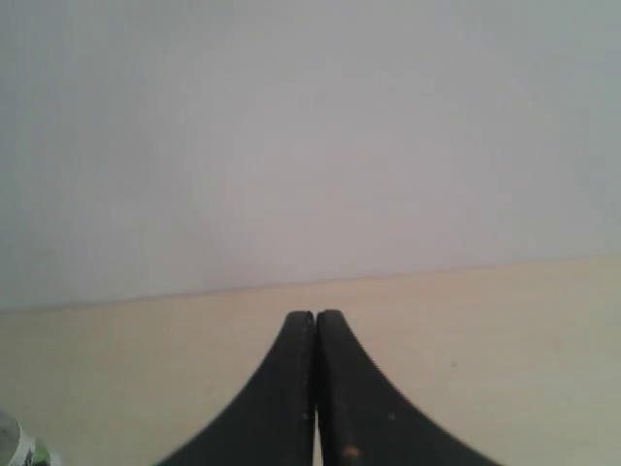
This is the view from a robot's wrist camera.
Point <103, 76> or point <114, 238>: which one is nearer the camera?
point <103, 76>
How far is point <21, 138> from where the picture was taken (cm)? Round it. Digits only.
53
Let me know whether point <381, 294> is farther from the camera than 100 cm.
No.
